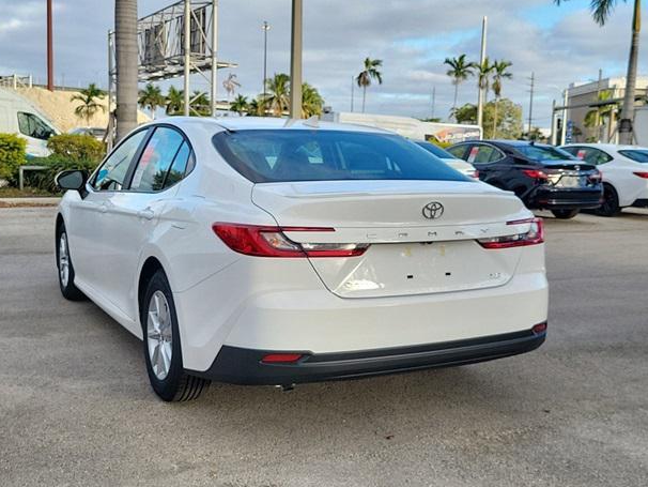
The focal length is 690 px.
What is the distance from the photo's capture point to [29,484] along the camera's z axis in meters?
2.93

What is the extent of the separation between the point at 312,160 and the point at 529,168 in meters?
9.65

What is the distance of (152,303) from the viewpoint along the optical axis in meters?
3.90

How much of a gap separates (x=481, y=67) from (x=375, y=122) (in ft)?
62.7

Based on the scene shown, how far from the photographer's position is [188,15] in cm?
2490

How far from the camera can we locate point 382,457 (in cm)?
325

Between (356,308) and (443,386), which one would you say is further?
(443,386)

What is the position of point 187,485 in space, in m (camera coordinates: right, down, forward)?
(-0.58, 1.03, 2.95)

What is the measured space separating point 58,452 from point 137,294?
1123mm

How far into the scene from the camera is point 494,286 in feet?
11.4

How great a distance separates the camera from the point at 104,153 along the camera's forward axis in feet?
60.9

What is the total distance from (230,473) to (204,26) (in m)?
24.6

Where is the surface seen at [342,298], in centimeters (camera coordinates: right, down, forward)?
(8, 24, 309)

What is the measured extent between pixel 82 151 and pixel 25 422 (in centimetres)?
1546

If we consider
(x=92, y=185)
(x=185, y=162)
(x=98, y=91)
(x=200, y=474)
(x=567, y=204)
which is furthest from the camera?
(x=98, y=91)

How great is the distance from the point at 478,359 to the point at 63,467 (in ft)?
6.50

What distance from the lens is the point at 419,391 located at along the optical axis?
13.6 ft

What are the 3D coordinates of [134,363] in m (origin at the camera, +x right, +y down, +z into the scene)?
(-1.24, 0.78, 4.52)

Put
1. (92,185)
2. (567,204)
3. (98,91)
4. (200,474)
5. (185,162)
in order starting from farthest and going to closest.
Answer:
(98,91)
(567,204)
(92,185)
(185,162)
(200,474)

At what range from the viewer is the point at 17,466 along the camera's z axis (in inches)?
122

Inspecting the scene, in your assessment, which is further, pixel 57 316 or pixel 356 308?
pixel 57 316

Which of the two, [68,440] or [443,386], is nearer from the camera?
[68,440]

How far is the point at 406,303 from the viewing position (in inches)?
126
